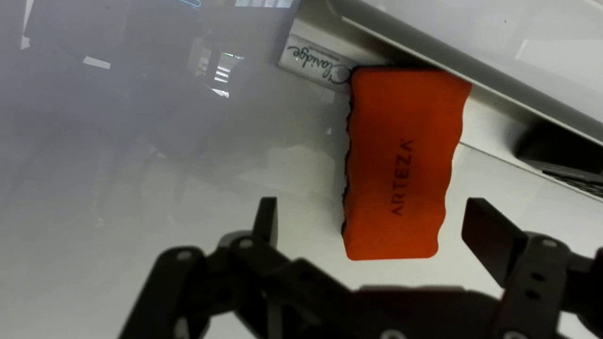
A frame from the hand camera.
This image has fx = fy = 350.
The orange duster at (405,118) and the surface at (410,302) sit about 4.0 inches from each other.
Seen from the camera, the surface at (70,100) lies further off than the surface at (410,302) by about 3.5 inches.
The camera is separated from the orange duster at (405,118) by 6.6 inches.
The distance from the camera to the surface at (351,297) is 3.3 inches.
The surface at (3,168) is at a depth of 7.6 inches.
